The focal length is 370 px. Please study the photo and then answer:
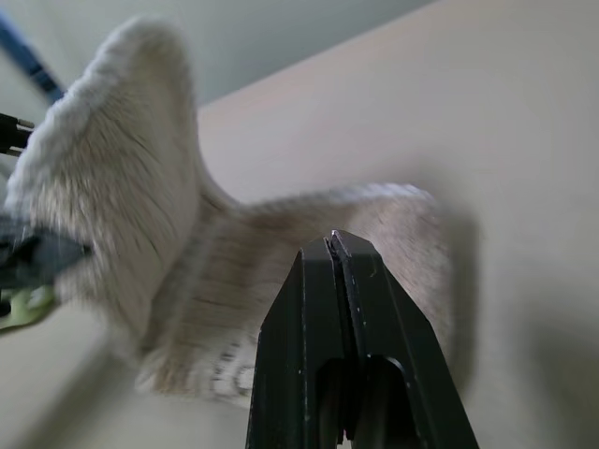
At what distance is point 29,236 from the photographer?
11.9 cm

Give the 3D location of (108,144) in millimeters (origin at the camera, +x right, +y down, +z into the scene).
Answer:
(-66, -28, 130)

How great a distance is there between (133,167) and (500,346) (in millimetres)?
154

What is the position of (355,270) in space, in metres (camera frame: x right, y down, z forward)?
(0.012, 0.009, 0.071)

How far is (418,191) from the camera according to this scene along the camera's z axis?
171 millimetres

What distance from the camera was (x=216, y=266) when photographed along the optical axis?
0.649 ft

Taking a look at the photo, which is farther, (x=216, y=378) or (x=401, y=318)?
(x=216, y=378)

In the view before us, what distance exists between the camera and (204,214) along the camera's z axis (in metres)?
0.211

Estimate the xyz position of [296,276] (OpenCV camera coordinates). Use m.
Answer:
(0.000, 0.011, 0.075)

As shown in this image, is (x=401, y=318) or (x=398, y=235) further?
(x=398, y=235)

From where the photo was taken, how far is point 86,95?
0.124 metres

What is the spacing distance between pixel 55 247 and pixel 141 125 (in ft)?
0.178

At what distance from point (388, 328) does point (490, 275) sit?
0.119 metres

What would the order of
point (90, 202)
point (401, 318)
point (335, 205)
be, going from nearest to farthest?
point (401, 318), point (90, 202), point (335, 205)

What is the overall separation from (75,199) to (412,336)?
0.115 m

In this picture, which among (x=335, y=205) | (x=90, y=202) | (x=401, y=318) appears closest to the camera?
(x=401, y=318)

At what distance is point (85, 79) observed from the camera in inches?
4.98

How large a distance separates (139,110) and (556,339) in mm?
176

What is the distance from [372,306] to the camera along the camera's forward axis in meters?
0.065

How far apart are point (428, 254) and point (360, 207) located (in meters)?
0.042

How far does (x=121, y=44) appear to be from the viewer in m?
0.135

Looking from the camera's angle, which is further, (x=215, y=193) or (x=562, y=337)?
(x=215, y=193)

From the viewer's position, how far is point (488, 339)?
142 millimetres
